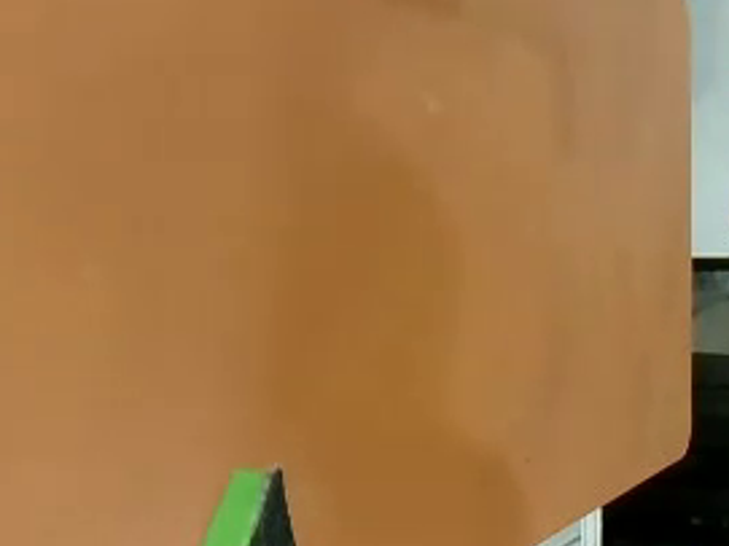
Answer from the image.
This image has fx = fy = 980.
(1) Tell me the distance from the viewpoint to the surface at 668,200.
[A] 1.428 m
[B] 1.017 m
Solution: B
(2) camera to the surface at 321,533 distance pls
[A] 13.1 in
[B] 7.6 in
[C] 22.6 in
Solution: C
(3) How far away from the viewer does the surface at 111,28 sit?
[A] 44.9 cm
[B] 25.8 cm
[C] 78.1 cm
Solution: A
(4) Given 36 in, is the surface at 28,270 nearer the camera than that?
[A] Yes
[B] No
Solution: A
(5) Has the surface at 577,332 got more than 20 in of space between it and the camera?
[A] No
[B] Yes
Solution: B
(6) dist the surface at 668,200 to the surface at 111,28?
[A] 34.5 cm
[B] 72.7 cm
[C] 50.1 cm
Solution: B
